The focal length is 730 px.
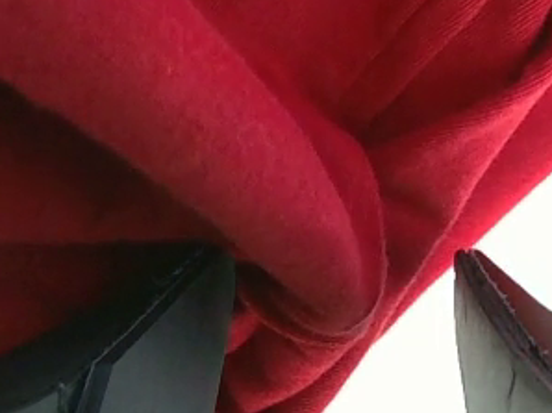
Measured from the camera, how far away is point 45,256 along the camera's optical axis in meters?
0.137

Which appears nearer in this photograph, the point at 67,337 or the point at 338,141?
the point at 67,337

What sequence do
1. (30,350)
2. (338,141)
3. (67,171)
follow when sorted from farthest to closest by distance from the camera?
1. (338,141)
2. (67,171)
3. (30,350)

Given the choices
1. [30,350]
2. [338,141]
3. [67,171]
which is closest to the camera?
[30,350]

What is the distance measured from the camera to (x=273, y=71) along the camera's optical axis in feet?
0.454

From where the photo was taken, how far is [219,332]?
0.464 feet

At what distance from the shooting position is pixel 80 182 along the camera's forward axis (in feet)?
0.422

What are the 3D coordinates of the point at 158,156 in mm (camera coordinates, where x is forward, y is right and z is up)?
(109, -17, 8)

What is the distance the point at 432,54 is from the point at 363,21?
0.016 m

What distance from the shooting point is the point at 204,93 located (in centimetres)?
10.8

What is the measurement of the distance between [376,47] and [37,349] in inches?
3.35

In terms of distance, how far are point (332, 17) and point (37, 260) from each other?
0.070 m

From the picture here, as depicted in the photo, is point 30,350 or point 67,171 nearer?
point 30,350

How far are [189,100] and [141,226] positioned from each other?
40 millimetres

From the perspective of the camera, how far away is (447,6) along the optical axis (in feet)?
0.446

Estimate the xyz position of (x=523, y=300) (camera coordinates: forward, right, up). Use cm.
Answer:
(10.5, 3.7, -1.4)

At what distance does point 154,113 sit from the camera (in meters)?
0.104

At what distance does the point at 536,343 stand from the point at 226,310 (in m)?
0.070

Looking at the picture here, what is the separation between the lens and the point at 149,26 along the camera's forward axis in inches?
3.93

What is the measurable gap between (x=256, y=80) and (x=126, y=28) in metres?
0.029

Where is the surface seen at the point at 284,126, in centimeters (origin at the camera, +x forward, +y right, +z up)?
(12.3, 0.2, 1.4)

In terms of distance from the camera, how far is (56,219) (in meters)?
0.129

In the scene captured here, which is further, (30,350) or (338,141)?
(338,141)
